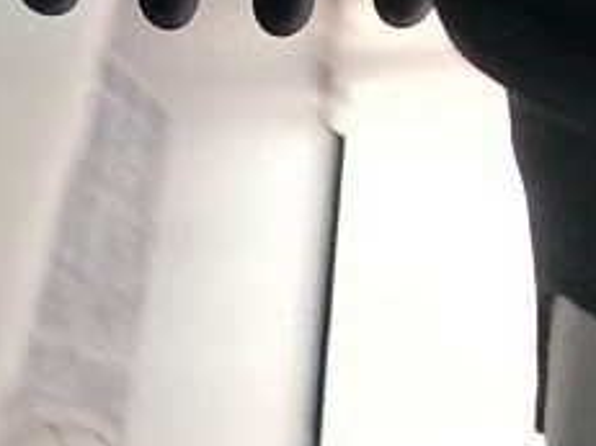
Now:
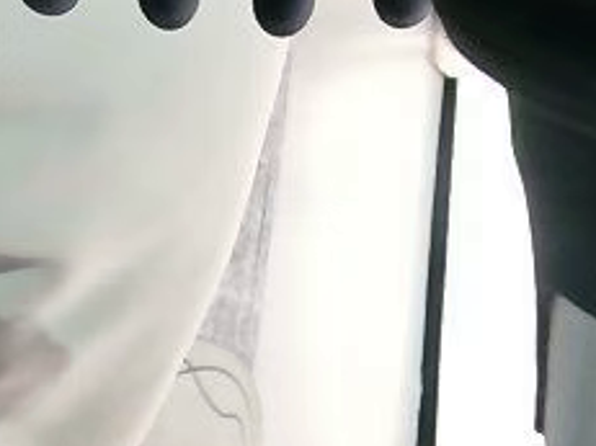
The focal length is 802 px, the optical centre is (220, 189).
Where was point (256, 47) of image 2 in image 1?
[30, 176]
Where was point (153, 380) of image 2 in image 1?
out of view
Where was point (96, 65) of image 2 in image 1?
out of view
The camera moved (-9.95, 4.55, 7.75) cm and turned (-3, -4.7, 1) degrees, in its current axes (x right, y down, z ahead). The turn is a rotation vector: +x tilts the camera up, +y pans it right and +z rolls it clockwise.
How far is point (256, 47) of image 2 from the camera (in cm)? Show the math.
Match in image 1: (30, 176)
Lens distortion: small
Without the rotation = (30, 176) rotated by (3, 4.7, -1) degrees = (97, 137)
Shift in x = 97 - 256 = -159 px
Pixels from centre = 97 - 220 = -123 px
Depth = (focal length × move right - pixels from centre × move ahead) / shift = (802 × (-9.95) - (-123) × 7.75) / (-159) = (-7979.9 - (-953.25)) / (-159) = -7026.65 / (-159) = 44.2 cm
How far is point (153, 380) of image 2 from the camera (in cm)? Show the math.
Match in image 1: out of view, so can't triangulate
Estimated depth ≈ 54.8 cm
